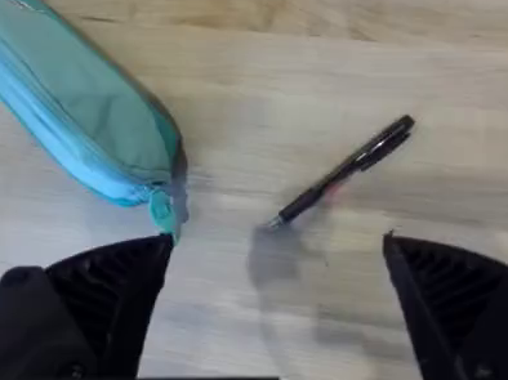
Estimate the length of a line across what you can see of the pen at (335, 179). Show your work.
Actual size ≈ 13.8 cm
Edge pixels: (273, 226), (415, 120)
Apparent size = √((415 − 273)² + (226 − 120)²) = 177 px
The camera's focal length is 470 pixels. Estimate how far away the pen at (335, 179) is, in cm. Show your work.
Distance = focal length × actual size ÷ apparent size = 470 × 13.8 ÷ 177 = 36.6 cm
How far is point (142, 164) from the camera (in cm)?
33.8
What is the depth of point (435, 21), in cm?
37.2
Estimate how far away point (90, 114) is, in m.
0.32
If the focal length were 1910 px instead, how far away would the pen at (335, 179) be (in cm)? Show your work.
Distance = focal length × actual size ÷ apparent size = 1910 × 13.8 ÷ 177 = 148.9 cm
